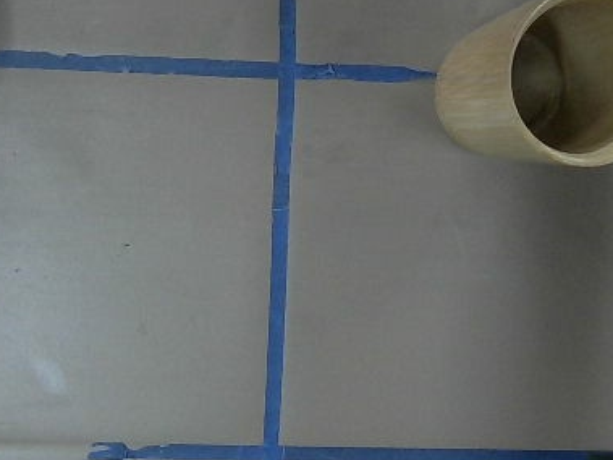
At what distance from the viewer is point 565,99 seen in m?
0.446

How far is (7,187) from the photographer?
1.476 feet

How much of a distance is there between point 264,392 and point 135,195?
147 millimetres

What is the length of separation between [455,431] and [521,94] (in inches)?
8.51

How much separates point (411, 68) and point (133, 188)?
18.5cm

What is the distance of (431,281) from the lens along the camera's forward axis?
1.549ft

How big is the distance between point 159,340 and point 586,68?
0.300 metres

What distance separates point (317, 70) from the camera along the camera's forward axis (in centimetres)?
45.2

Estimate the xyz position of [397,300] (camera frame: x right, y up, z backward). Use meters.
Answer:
(0.057, -0.044, -0.472)

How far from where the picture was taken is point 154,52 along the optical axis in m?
0.445

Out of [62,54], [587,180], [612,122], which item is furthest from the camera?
[587,180]

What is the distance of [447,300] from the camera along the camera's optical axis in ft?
1.556

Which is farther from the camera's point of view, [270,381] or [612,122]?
[270,381]

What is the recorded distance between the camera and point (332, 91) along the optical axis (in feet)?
1.491

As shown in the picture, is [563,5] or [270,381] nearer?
[563,5]

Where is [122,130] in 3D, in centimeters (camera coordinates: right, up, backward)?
(-11.2, 6.0, -45.0)

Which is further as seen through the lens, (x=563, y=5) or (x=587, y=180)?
(x=587, y=180)

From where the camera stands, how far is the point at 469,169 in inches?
18.33

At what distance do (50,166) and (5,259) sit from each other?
0.064 metres

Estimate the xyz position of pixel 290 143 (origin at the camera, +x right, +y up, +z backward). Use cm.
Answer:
(-1.0, 5.3, -45.7)

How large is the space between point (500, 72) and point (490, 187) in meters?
0.138

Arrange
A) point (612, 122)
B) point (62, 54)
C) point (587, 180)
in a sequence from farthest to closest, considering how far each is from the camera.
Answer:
point (587, 180) > point (62, 54) > point (612, 122)

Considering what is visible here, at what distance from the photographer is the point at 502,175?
1.533 ft
